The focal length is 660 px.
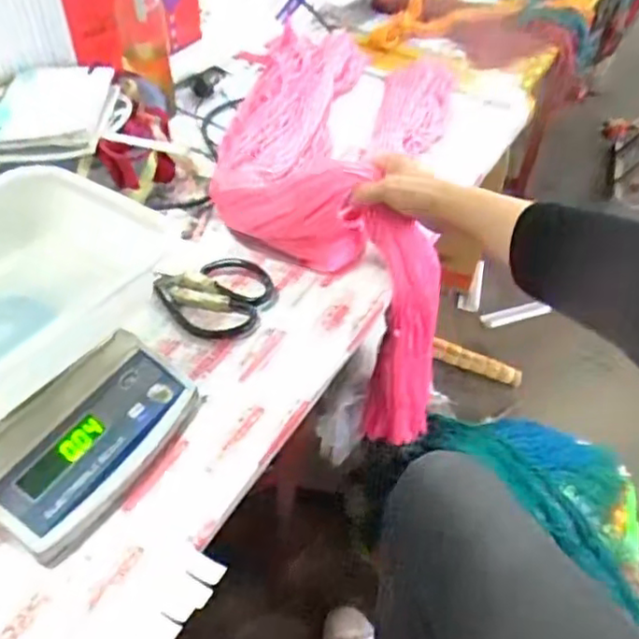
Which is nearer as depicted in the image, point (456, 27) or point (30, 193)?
point (30, 193)

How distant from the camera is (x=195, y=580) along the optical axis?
49.4 centimetres

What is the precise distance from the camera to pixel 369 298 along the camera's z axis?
0.721 m

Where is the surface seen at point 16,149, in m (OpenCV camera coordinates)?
(-0.336, -0.188, 0.728)

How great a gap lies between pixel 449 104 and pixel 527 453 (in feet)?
1.910

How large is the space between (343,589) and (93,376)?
28.36 inches

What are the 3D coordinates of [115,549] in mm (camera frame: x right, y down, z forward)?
(-159, 179, 509)

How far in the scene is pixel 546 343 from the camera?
162.7 cm

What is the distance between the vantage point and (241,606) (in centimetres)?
106.6

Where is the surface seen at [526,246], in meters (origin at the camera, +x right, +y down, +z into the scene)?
(0.176, -0.062, 0.557)

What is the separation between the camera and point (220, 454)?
0.570m

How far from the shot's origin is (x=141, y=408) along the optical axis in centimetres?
56.1

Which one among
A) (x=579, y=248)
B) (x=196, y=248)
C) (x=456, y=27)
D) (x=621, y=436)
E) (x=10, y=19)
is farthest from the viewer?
(x=621, y=436)

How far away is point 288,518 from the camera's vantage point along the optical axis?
1.113 metres

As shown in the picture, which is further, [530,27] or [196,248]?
[530,27]

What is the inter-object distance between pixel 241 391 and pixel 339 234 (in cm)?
22.5

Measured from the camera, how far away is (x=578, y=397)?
5.125 feet

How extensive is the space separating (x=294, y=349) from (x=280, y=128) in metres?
0.397

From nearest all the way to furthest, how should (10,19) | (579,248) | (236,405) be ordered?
1. (579,248)
2. (236,405)
3. (10,19)

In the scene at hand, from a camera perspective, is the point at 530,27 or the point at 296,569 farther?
the point at 530,27

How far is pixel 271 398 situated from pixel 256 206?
0.241m

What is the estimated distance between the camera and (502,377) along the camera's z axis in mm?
1522

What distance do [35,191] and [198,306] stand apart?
0.625ft
